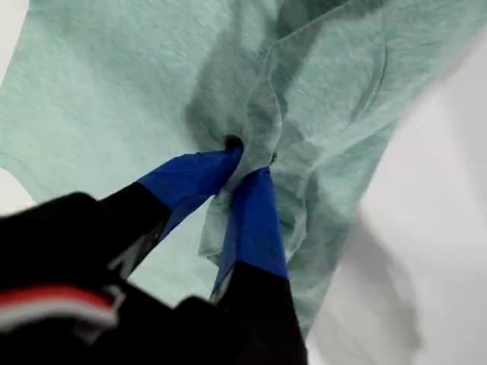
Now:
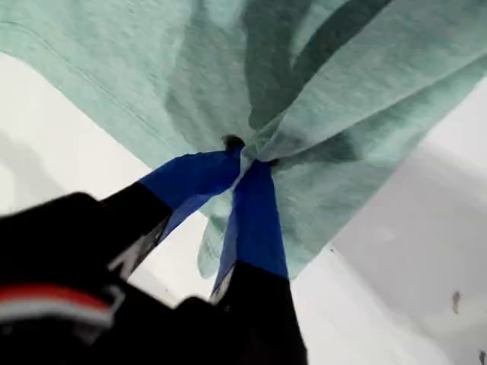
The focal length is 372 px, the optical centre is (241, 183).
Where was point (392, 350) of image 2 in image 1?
out of view
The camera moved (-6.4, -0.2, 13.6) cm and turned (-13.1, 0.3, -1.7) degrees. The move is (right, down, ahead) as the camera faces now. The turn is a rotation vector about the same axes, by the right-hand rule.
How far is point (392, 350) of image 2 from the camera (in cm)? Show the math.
Same point in image 1: out of view, so can't triangulate
Depth ≈ 18.4 cm
